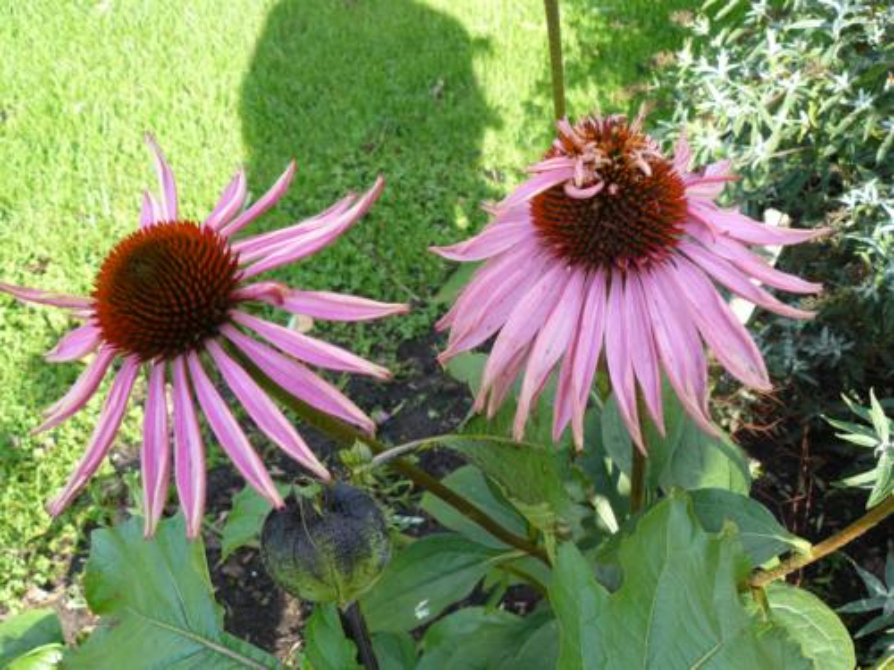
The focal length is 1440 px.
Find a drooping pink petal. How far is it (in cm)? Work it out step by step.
Pixel: (188, 452)
Edge pixels: (179, 356), (195, 536)
Span in the image = √((195 - 179)² + (536 - 356)²) = 181 px
Physical span ≈ 4.5 cm
Depth = focal length × physical span / span in the image = 1440 × 4.5 / 181 = 35.8 cm
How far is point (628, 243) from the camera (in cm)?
37.7
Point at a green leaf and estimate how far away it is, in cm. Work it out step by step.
Pixel: (678, 451)
Edge pixels: (603, 424), (750, 477)
Span in the image = √((750 - 603)² + (477 - 424)²) = 156 px
Physical span ≈ 5.1 cm
Depth = focal length × physical span / span in the image = 1440 × 5.1 / 156 = 47.1 cm
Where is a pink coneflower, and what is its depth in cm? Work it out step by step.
Pixel: (614, 277)
Edge pixels: (438, 324), (825, 231)
Span in the image = √((825 - 438)² + (324 - 231)²) = 398 px
Physical span ≈ 10.4 cm
Depth = focal length × physical span / span in the image = 1440 × 10.4 / 398 = 37.6 cm
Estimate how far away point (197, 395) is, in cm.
36.2
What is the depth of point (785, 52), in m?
0.620
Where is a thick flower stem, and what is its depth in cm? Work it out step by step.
Pixel: (397, 461)
Edge pixels: (229, 351), (548, 561)
Span in the image = √((548 - 229)² + (561 - 351)²) = 382 px
Physical span ≈ 9.7 cm
Depth = focal length × physical span / span in the image = 1440 × 9.7 / 382 = 36.6 cm
